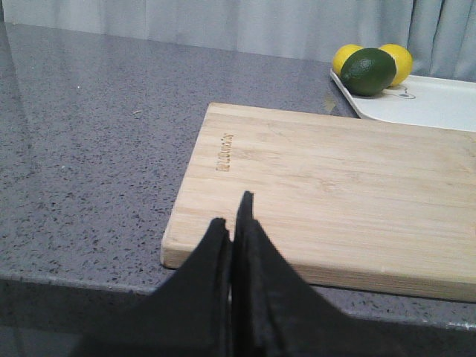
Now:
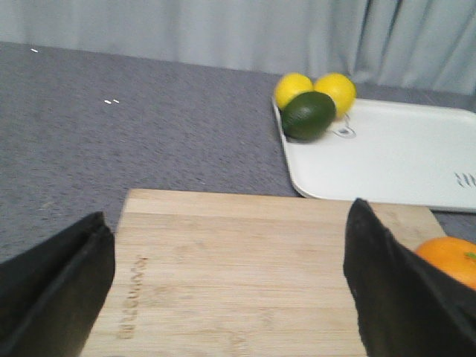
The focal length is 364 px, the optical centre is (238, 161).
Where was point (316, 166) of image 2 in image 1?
[380, 111]
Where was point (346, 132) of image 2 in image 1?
[406, 95]
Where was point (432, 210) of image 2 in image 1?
out of view
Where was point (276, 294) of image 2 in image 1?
[359, 165]
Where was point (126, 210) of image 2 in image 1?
[209, 111]
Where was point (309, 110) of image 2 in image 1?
[370, 61]
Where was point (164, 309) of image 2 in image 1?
[255, 161]
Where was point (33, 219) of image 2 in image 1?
[126, 117]
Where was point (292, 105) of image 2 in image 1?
[353, 59]
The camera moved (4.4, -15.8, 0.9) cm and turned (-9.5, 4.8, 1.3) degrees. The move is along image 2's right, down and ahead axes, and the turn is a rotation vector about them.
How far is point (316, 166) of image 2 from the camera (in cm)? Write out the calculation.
Match in image 1: (380, 111)
Lens distortion: small
With the camera's turn undone = (380, 111) rotated by (9.5, -4.8, -1.3) degrees = (349, 47)
Shift in y = 47 - 166 = -119 px
Pixels from centre = 47 - 161 = -114 px
Depth = (focal length × move down - pixels from centre × move ahead) / shift = (364 × (-15.8) - (-114) × 0.9) / (-119) = (-5751.2 - (-102.6)) / (-119) = -5648.6 / (-119) = 47.5 cm
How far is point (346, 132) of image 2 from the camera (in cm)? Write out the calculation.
Match in image 1: (406, 95)
Lens distortion: small
With the camera's turn undone = (406, 95) rotated by (9.5, -4.8, -1.3) degrees = (375, 30)
Shift in y = 30 - 132 = -102 px
Pixels from centre = 30 - 161 = -131 px
Depth = (focal length × move down - pixels from centre × move ahead) / shift = (364 × (-15.8) - (-131) × 0.9) / (-102) = (-5751.2 - (-117.9)) / (-102) = -5633.3 / (-102) = 55.2 cm
